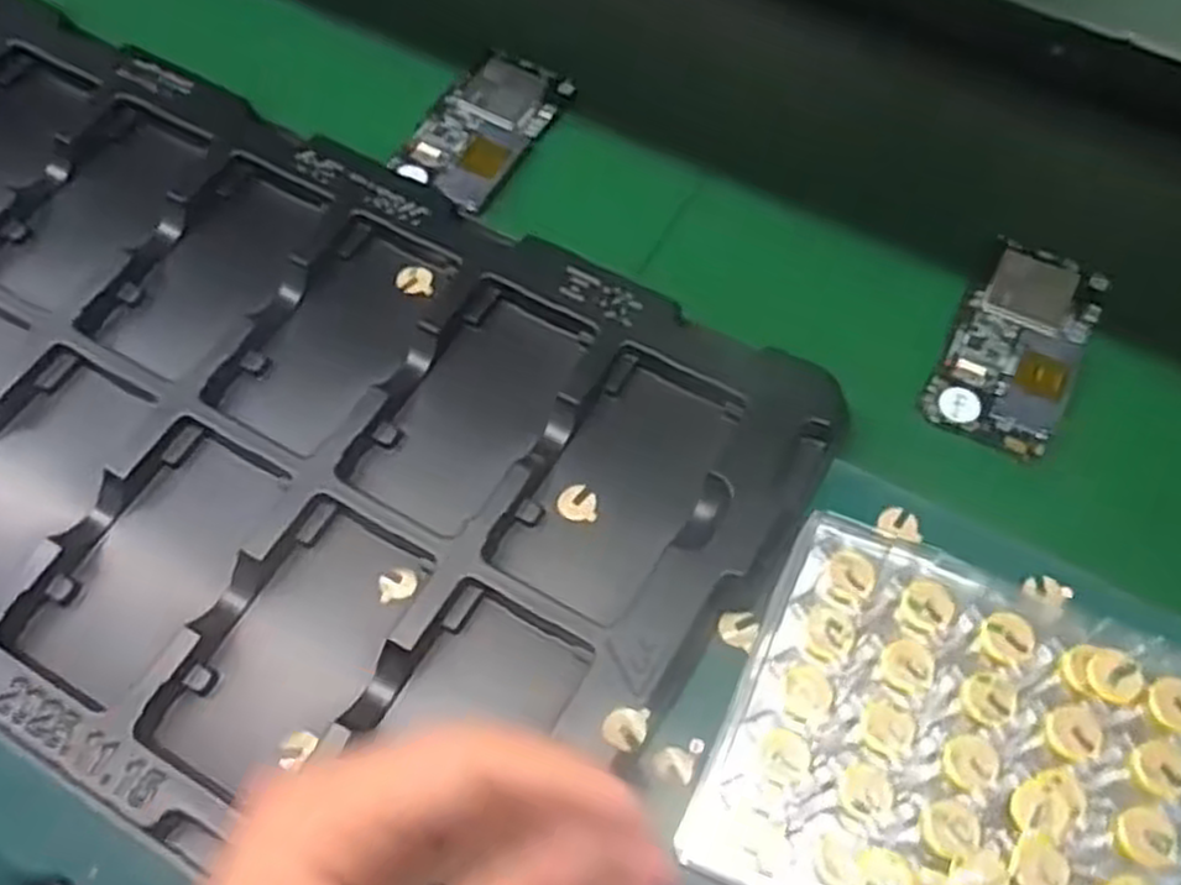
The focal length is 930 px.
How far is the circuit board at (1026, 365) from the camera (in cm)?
48.4
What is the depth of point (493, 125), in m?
0.538
